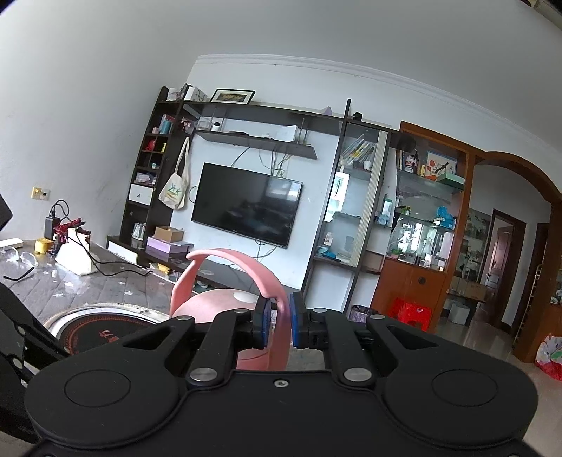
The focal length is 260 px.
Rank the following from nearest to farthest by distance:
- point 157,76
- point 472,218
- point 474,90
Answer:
1. point 474,90
2. point 157,76
3. point 472,218

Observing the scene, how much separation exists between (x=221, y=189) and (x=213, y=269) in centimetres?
80.4

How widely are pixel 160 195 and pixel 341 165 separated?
1827 millimetres

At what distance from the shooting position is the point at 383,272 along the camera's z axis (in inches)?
89.80

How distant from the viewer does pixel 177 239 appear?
266.5cm

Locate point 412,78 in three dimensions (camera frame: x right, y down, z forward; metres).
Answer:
(1.429, -1.675, 2.220)

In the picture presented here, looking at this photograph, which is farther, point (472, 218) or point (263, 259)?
point (472, 218)

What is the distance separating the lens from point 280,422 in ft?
0.142

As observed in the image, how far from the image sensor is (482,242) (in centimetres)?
373.9

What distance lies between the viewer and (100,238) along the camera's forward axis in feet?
7.605

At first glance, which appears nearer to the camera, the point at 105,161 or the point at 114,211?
the point at 105,161

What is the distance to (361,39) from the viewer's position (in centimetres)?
190.3

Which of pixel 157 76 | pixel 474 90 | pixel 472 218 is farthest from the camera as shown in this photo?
pixel 472 218

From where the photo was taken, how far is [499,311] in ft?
11.654

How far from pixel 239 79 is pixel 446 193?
2.629m

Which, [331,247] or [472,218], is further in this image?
[472,218]

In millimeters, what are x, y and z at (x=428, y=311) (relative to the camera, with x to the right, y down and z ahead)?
(1253, 659, 1907)

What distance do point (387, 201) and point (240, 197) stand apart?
1408 millimetres

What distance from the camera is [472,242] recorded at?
3.781m

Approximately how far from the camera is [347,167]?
82.49 inches

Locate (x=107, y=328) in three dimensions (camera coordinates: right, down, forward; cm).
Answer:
(-31.8, 17.4, 38.5)

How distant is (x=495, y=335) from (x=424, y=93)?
151.77 inches

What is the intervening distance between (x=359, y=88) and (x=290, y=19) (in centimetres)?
102.0
